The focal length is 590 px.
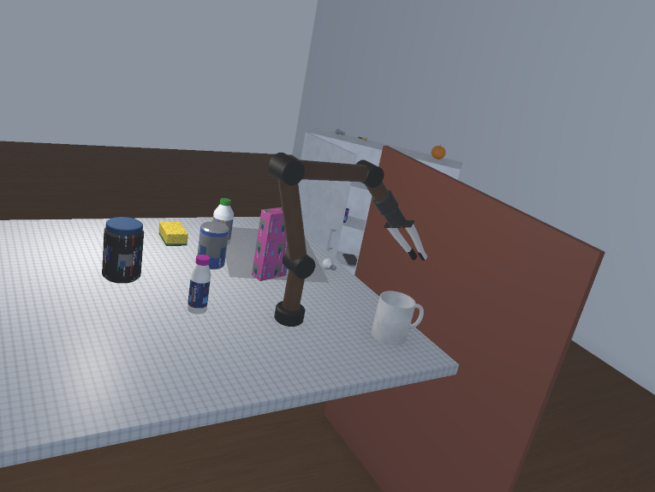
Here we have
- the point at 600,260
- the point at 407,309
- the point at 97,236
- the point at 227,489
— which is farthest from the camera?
the point at 227,489

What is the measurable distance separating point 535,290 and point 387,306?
49.2 cm

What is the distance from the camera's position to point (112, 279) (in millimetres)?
1381

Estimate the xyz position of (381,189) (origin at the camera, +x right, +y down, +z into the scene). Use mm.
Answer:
(131, -136, 1427)

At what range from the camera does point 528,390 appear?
5.300 feet

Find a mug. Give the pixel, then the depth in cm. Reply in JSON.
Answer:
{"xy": [395, 318], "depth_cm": 133.4}

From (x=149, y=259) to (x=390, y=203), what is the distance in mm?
642

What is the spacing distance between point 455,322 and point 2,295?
1250mm

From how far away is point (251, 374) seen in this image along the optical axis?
3.794 ft

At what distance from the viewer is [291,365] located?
1209mm

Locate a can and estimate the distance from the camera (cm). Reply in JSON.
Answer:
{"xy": [213, 243], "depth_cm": 151.6}

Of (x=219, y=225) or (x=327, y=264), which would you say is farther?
(x=327, y=264)

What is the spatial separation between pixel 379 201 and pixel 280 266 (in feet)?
1.069

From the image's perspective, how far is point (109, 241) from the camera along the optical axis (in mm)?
1351

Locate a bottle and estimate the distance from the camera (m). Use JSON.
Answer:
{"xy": [199, 285], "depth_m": 1.301}

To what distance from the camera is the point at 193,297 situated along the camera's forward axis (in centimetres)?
131.3

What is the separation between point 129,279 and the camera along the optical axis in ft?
4.572

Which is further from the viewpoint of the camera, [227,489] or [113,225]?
[227,489]

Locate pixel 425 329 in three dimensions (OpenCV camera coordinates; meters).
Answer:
(0.327, 0.280, 1.976)

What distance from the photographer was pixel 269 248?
59.52 inches

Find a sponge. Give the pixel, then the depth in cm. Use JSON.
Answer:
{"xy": [173, 233], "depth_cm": 162.8}
